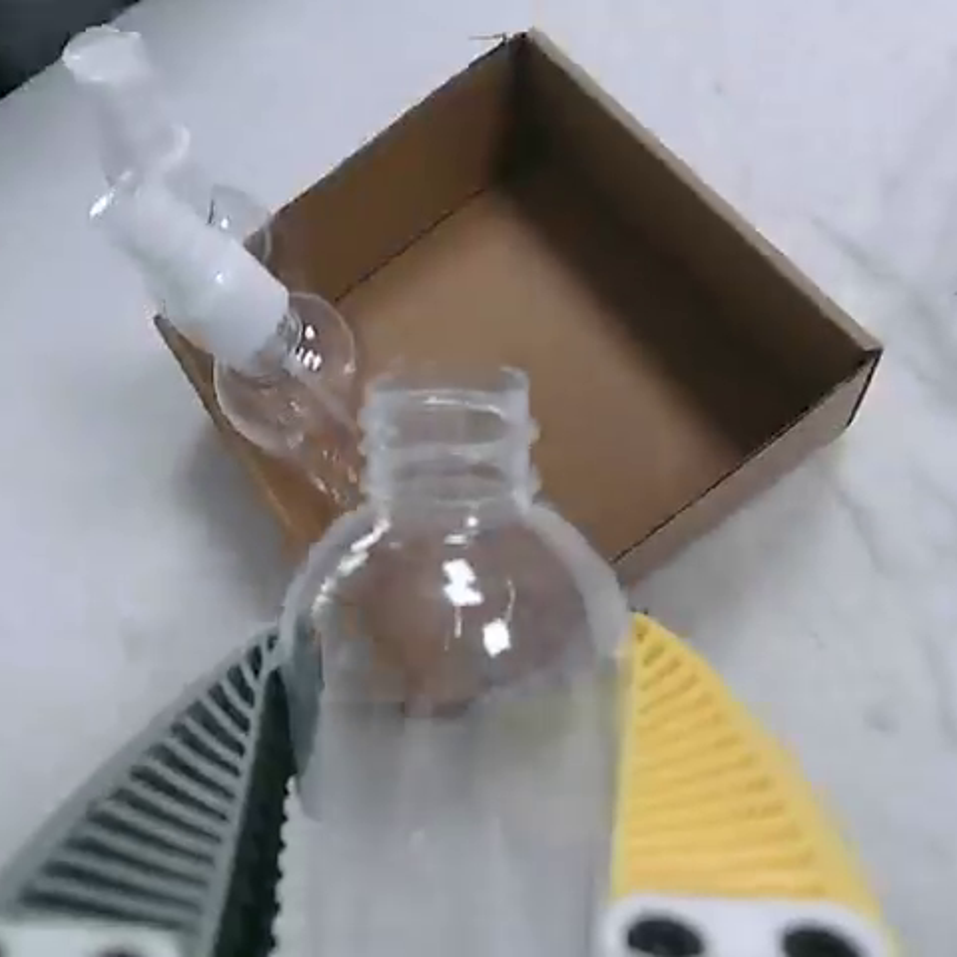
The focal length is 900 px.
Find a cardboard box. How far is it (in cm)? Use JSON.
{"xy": [563, 359], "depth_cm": 28.1}
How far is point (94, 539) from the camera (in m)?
0.304
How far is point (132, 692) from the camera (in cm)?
28.9
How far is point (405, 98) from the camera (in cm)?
31.9
